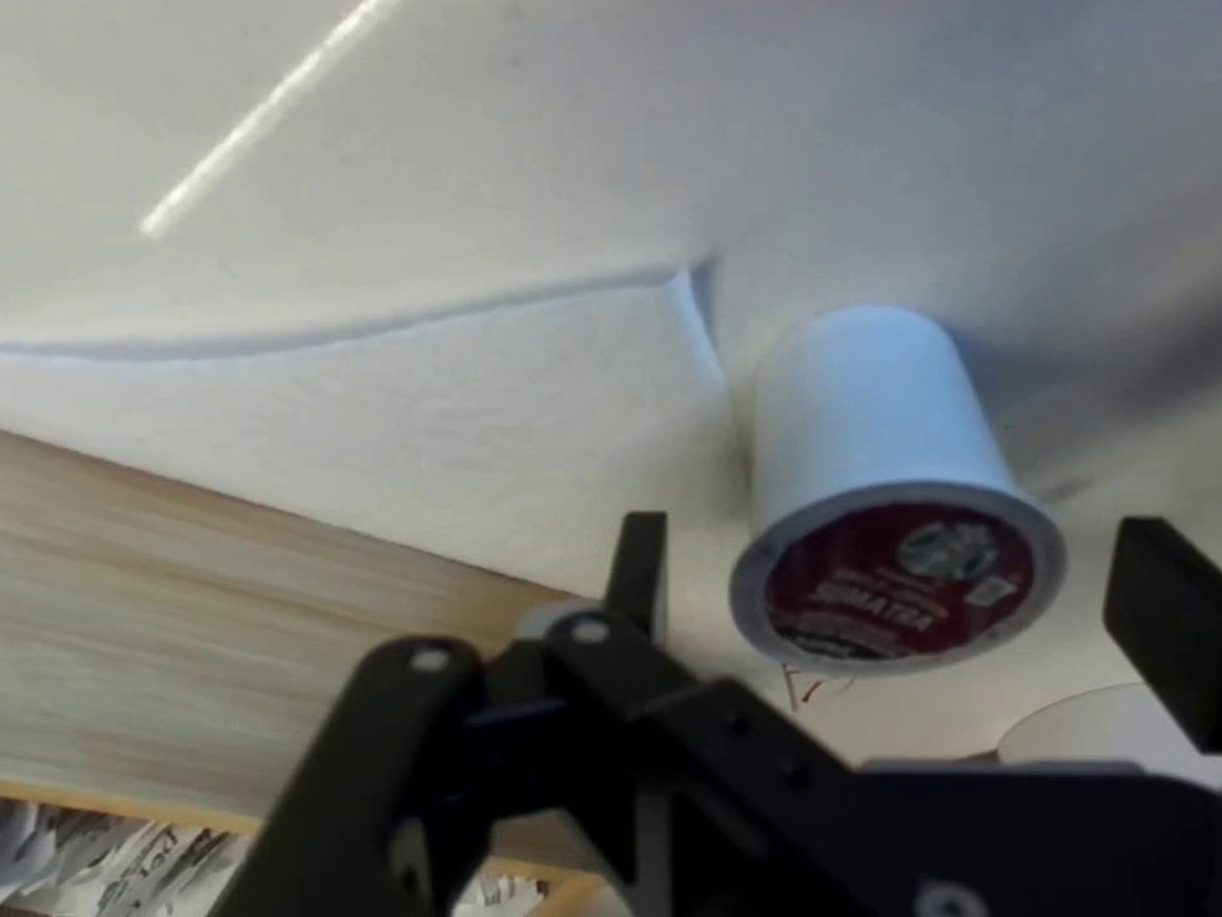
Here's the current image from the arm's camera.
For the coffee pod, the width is 44 mm.
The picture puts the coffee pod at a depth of 134 mm.
